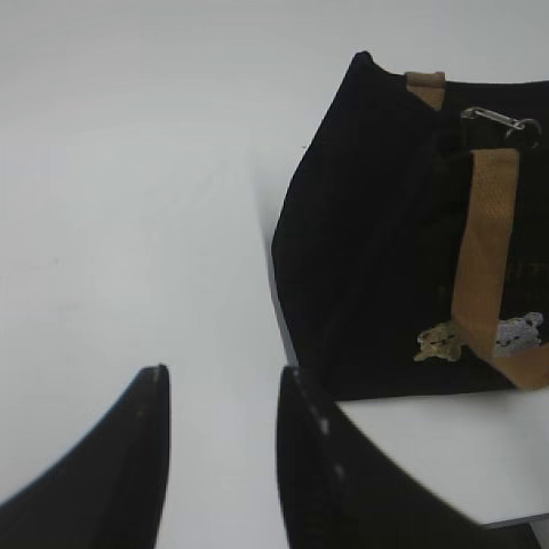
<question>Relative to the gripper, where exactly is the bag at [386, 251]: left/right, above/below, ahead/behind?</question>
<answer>5.4 cm to the right, 1.0 cm up, 7.6 cm forward.</answer>
